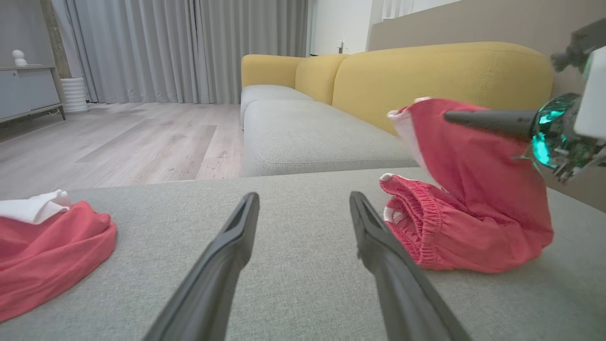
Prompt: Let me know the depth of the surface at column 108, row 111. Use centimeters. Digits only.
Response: 260

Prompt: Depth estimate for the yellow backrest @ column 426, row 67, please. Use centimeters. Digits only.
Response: 79

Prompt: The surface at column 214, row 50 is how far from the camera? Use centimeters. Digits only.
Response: 313

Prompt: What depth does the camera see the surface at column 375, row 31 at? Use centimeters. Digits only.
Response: 164

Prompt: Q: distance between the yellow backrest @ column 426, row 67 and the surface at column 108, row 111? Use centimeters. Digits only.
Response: 327

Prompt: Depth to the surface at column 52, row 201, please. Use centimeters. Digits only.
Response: 24

